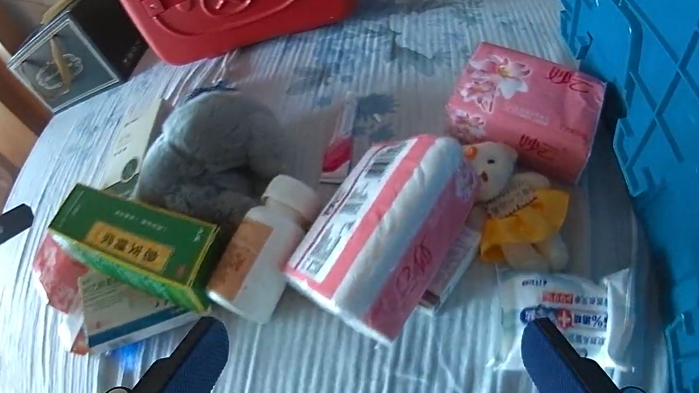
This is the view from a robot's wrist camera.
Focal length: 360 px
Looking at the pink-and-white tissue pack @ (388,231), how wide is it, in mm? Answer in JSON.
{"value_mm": 78}

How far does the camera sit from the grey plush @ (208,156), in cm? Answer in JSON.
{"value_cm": 24.2}

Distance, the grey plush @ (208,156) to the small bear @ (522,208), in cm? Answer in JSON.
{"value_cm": 22.8}

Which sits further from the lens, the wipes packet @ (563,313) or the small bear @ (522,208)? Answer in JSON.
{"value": "small bear"}

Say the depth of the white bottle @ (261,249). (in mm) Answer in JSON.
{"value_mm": 225}

